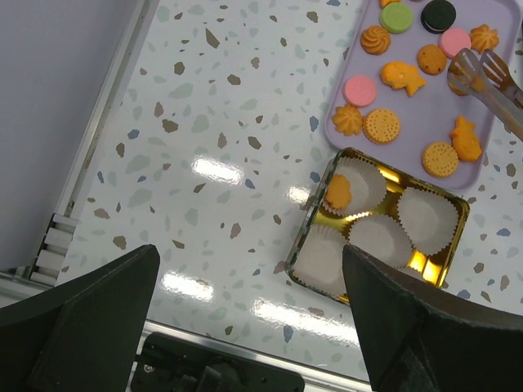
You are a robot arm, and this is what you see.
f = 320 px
Tell me the name of whichever is farther from the gripper's fingertips, the small orange cookie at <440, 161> or the gold tin at <435, 267>.
=> The small orange cookie
In this photo, which way must the gold tin at <435, 267> travel vertically to reach the lilac tray at <427, 114>: up or down?
=> Up
Quick check: is the end effector to the right of the lilac tray at <427, 114>? True or false?
=> False
